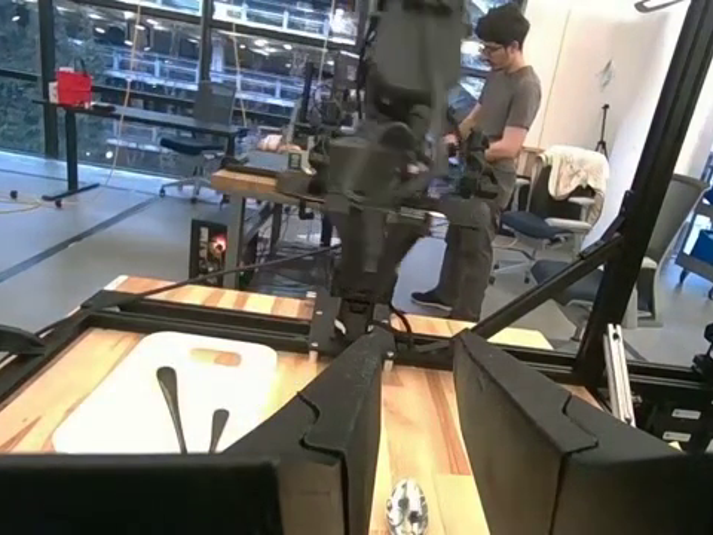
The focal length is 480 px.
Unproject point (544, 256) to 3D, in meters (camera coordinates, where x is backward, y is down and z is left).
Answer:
(-3.180, -0.075, -1.267)

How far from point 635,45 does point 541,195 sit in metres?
2.00

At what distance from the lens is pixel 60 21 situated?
161.60 inches

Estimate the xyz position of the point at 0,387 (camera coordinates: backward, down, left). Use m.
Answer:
(-0.513, 0.125, 0.369)

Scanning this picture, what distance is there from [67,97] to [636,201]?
4.10 metres

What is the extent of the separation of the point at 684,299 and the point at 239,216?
3722 mm

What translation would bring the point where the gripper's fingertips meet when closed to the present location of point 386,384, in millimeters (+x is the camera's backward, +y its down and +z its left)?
(-538, 137, -26)

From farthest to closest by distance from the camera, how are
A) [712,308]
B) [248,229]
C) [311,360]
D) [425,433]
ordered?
[712,308] → [248,229] → [311,360] → [425,433]

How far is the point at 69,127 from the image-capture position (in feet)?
13.71

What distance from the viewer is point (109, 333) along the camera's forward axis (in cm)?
66.4

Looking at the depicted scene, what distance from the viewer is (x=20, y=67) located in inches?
167.24

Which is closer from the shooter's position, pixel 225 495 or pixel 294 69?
pixel 225 495

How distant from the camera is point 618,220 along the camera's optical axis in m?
0.65

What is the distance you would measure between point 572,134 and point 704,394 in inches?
163.55

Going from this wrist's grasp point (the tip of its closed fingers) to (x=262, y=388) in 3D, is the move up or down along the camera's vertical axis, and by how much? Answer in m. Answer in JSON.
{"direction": "down", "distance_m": 0.108}

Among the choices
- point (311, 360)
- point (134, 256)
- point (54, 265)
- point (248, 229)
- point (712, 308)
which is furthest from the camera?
point (712, 308)

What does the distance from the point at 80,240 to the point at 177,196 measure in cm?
138.8

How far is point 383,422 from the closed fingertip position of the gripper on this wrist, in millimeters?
483

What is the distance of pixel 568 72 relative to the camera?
165.47 inches

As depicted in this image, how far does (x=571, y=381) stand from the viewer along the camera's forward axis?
712 mm

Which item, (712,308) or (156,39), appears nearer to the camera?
(712,308)

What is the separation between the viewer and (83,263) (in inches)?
116.34

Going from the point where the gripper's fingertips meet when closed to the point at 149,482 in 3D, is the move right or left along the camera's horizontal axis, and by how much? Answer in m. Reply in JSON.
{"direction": "left", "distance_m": 0.031}

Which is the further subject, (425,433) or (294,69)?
(294,69)

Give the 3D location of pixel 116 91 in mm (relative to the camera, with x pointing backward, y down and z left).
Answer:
(-4089, -1462, 1989)

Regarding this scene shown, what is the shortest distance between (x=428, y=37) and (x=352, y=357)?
0.31 meters

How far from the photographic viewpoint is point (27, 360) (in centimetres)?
55.9
